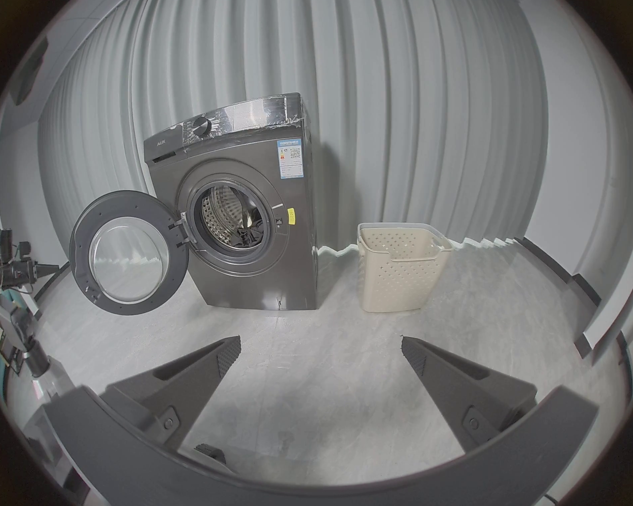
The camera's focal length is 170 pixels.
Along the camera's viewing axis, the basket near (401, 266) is 60.9 centimeters out.
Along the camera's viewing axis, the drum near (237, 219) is 85.9 centimeters out.
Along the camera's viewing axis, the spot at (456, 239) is 118.5 centimeters out.
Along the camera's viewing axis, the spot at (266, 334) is 70.2 centimeters out.
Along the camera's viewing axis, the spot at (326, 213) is 110.3 centimeters out.
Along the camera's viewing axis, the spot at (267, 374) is 55.2 centimeters out.
